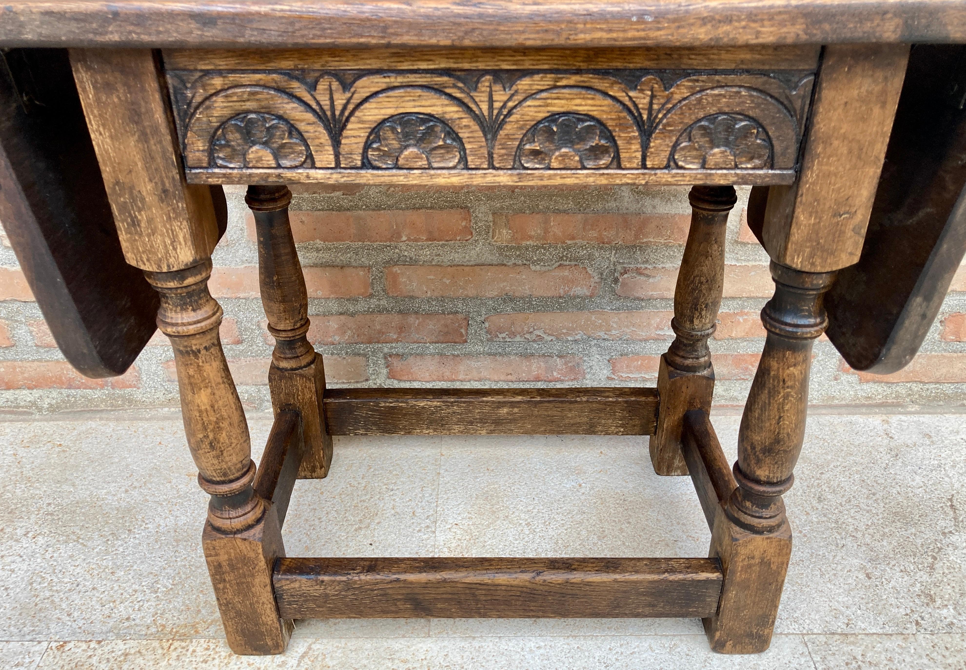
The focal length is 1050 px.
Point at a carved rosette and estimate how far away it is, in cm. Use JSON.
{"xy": [413, 144], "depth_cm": 66.8}
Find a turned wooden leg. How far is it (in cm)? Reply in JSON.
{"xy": [223, 467], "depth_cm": 81.4}
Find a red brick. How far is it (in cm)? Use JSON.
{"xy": [378, 225], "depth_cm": 113.7}
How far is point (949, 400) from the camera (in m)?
1.27
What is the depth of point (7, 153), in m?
0.66
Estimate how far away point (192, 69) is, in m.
0.65
